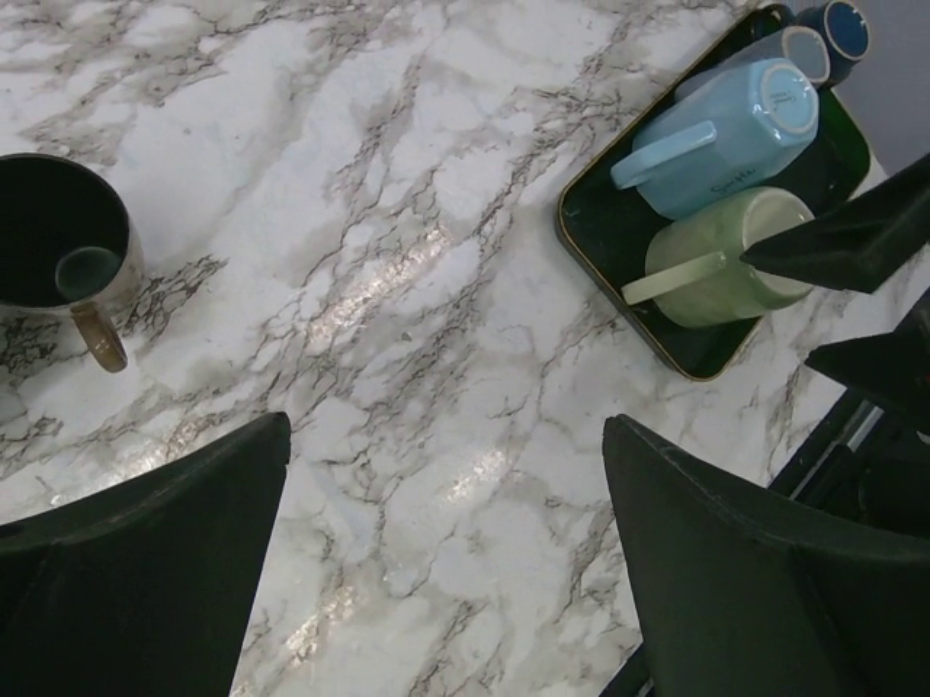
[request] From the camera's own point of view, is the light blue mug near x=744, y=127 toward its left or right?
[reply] right
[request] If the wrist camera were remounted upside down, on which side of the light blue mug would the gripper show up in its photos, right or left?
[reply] right
